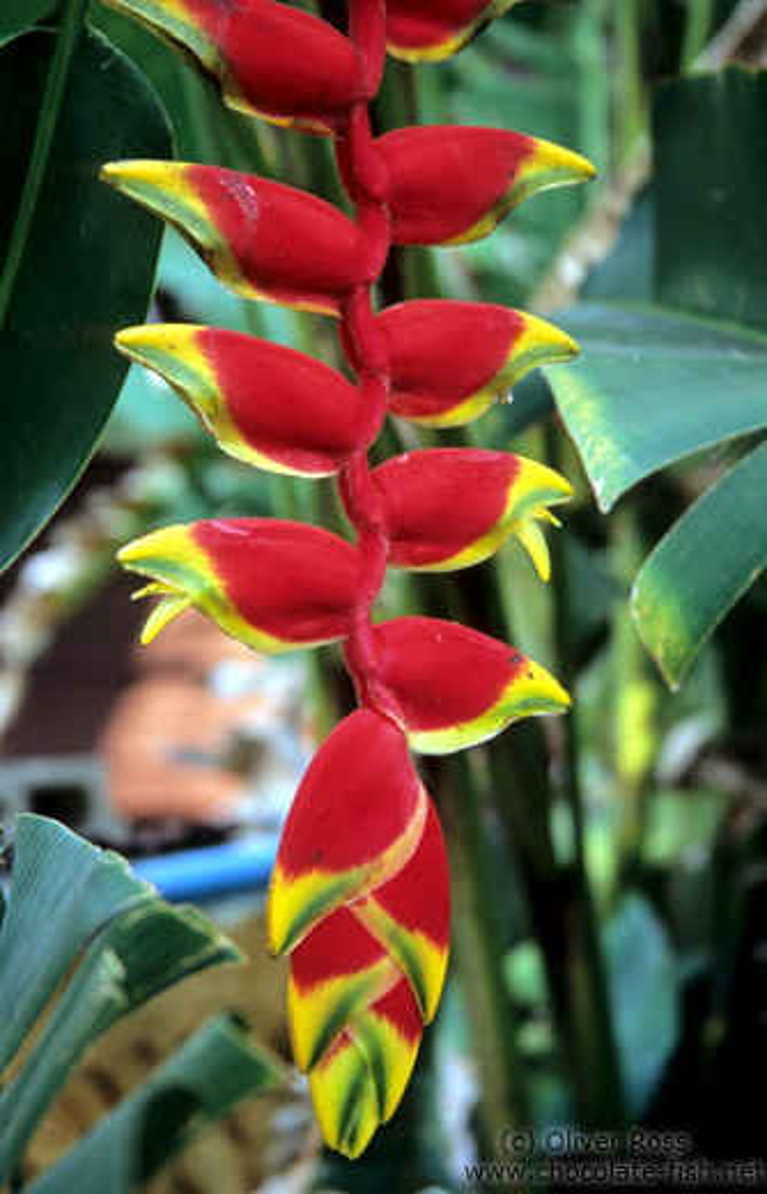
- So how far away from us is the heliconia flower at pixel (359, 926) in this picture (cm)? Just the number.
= 68.3
